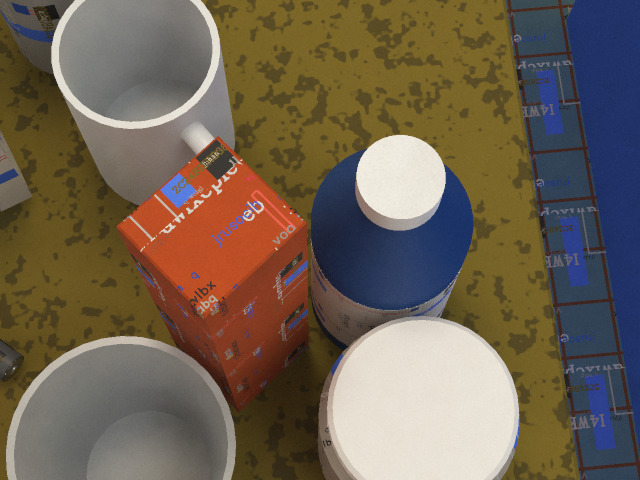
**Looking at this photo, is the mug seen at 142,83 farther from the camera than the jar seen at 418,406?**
yes

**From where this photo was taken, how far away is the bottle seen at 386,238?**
approx. 0.437 m

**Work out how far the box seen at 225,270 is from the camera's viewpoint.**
approx. 0.384 m

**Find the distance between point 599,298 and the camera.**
approx. 1.358 m

